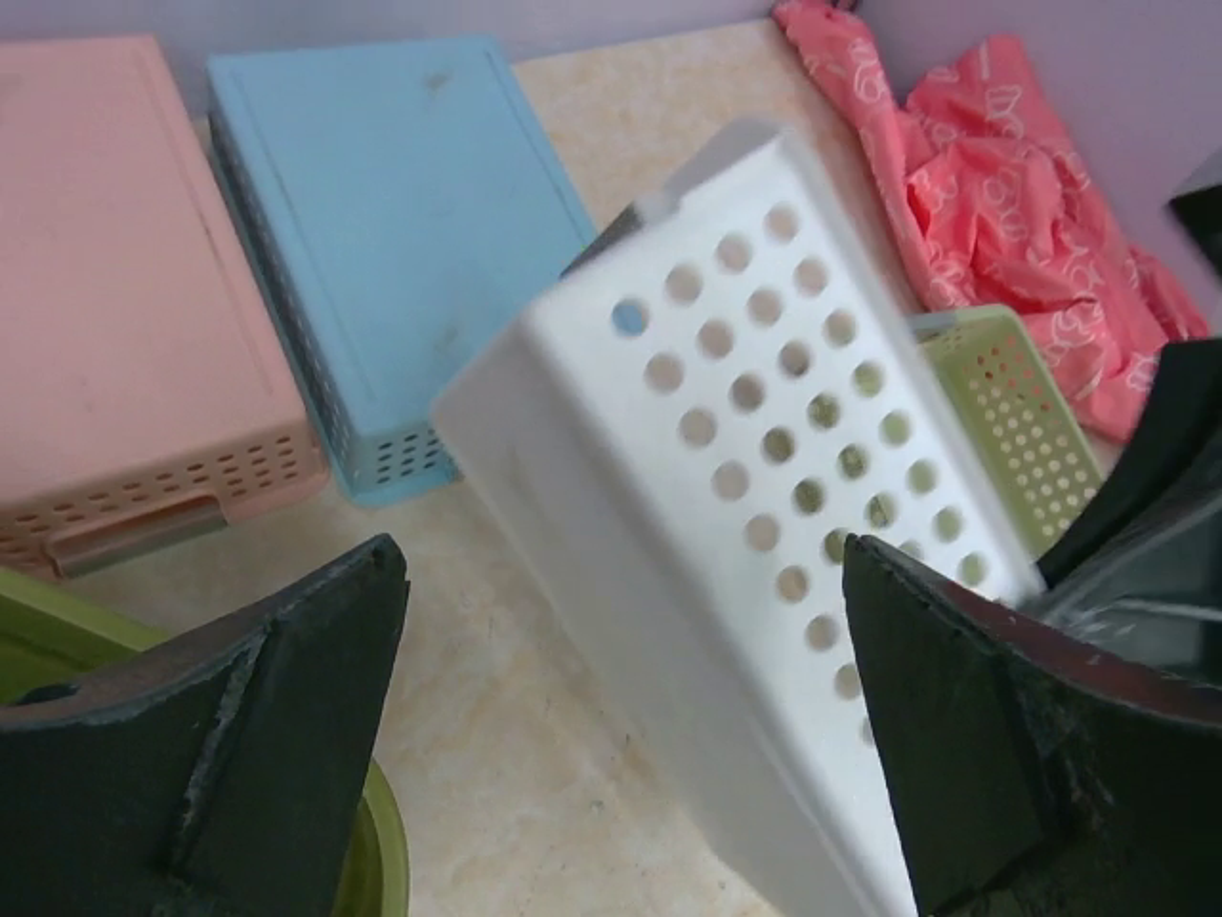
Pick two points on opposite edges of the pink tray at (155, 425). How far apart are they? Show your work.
True span ≈ 28.0 cm
Edges: (163, 60), (163, 539)
Span in the image = 539 − 60 = 479 px
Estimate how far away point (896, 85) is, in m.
0.805
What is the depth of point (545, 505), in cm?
20.0
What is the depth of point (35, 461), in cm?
34.0
